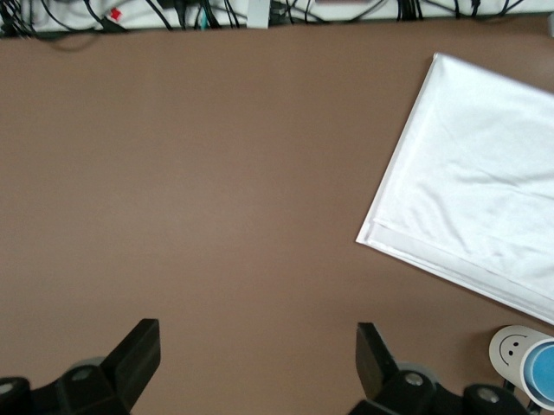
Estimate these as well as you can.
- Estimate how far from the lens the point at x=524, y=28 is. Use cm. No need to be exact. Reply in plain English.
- Estimated at 57 cm.
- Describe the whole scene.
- A brown surface fills most of the view, with a folded white cloth lying at the right and a white cup with a smiley face and a blue inside at the lower right. Two black gripper fingers reach in from the bottom edge. A tangle of dark cables runs along the top against a white background.
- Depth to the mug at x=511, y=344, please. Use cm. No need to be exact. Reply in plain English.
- About 49 cm from the camera.
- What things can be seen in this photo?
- A brown surface, a folded white cloth, a white cup with a blue inside, dark cables and two black gripper fingers are in view.
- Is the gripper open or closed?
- The gripper is open, with a wide gap between its two black fingers.
